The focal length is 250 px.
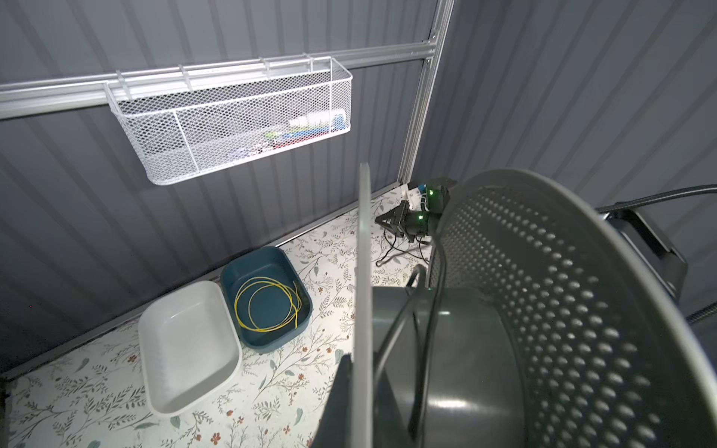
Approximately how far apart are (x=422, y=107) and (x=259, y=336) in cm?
81.4

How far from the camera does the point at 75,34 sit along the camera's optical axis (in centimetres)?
34.3

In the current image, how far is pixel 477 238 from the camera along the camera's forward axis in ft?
0.420

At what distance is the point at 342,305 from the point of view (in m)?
0.667

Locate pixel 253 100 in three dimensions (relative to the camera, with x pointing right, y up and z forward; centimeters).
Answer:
(-17.2, 18.7, 40.9)

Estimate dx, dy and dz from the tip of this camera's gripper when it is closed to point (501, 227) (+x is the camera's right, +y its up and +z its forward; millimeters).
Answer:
(63, 50, 15)

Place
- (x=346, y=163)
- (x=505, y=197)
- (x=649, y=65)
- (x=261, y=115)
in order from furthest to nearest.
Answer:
1. (x=346, y=163)
2. (x=649, y=65)
3. (x=261, y=115)
4. (x=505, y=197)

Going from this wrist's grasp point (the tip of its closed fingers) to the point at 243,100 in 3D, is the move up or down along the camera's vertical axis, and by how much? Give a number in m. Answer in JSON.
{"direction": "up", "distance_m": 0.234}

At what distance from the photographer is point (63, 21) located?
332mm

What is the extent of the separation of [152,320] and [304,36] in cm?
66.4

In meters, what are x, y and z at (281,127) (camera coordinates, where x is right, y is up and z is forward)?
(-0.144, 0.168, 0.467)

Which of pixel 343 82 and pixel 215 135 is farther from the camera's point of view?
pixel 343 82

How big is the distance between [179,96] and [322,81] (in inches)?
11.25

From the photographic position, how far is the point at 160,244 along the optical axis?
58.6 cm

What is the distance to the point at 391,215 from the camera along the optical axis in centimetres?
62.8

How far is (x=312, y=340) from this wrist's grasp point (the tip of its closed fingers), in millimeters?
558

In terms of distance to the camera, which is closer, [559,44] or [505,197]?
[505,197]

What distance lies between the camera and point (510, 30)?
0.605 meters

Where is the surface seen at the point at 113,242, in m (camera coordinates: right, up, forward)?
(-0.509, -0.034, 0.520)

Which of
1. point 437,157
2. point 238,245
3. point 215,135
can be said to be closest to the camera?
point 215,135

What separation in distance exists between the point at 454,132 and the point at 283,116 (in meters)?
0.587

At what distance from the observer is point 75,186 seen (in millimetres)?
433

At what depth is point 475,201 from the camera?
0.132m

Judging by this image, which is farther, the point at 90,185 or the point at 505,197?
the point at 90,185

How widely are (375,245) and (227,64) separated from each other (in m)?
0.567

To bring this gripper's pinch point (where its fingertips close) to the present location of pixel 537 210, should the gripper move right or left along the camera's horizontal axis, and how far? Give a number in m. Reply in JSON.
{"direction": "right", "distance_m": 0.064}

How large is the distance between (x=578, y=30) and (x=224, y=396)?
100.8cm
